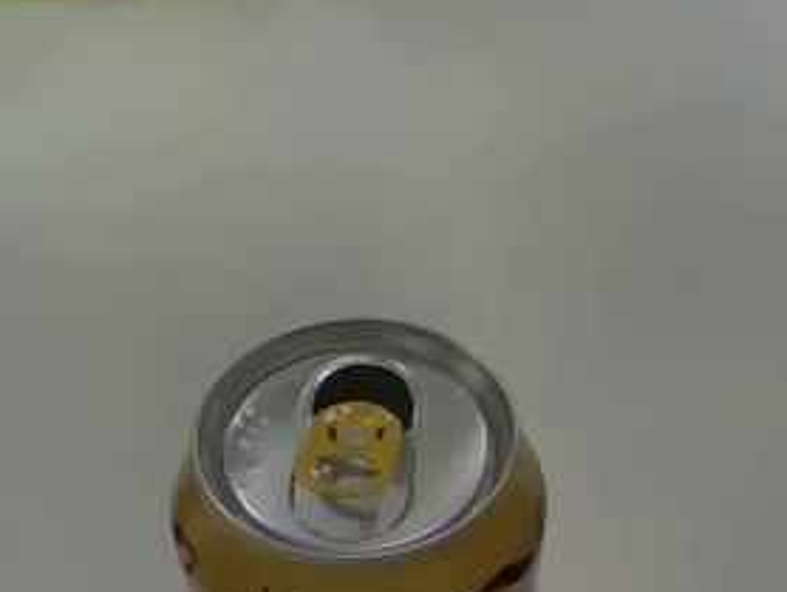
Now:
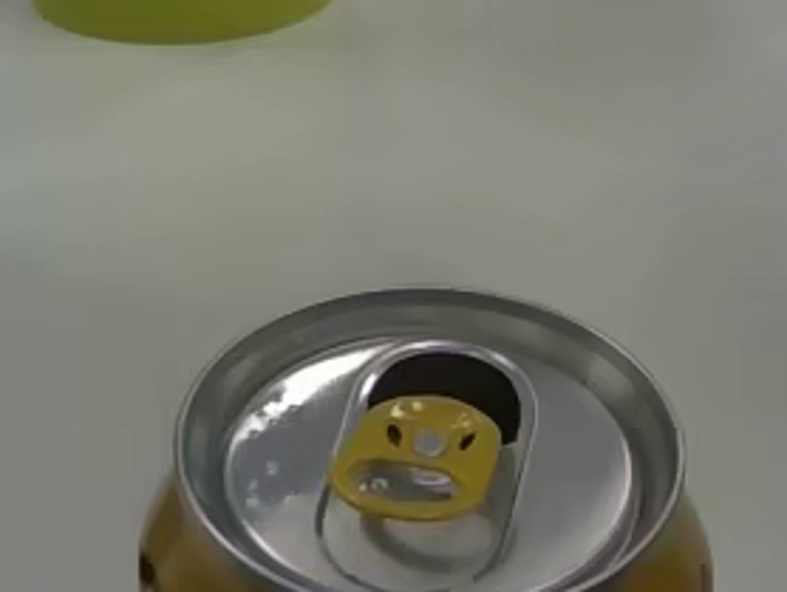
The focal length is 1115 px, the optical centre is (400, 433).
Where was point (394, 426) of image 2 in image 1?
[332, 427]
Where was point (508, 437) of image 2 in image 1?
[406, 426]
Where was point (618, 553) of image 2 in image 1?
[480, 498]
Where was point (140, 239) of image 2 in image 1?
[79, 201]
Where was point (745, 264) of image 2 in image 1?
[609, 176]
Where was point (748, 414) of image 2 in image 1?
[613, 315]
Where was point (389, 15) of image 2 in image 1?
out of view
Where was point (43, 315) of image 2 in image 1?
[8, 284]
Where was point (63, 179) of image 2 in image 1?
out of view
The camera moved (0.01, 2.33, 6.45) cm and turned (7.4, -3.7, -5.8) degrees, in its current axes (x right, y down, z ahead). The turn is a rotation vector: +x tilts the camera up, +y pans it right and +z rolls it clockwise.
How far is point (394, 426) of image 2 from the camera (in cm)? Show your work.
Match in image 1: (332, 427)
Lens distortion: small
Without the rotation = (332, 427) rotated by (-7.4, 3.7, 5.8) degrees = (397, 568)
Shift in y = 568 - 426 = 142 px
Pixels from centre = 568 - 433 = 135 px
Depth = (focal length * move down - pixels from centre * move ahead) / shift = (1115 * 2.33 - 135 * 6.45) / 142 = (2597.95 - 870.75) / 142 = 1727.2 / 142 = 12.2 cm
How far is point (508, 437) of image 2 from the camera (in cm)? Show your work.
Match in image 1: (406, 426)
Lens distortion: small
Without the rotation = (406, 426) rotated by (-7.4, 3.7, 5.8) degrees = (472, 575)
Shift in y = 575 - 437 = 138 px
Pixels from centre = 575 - 433 = 142 px
Depth = (focal length * move down - pixels from centre * move ahead) / shift = (1115 * 2.33 - 142 * 6.45) / 138 = (2597.95 - 915.9) / 138 = 1682.05 / 138 = 12.2 cm
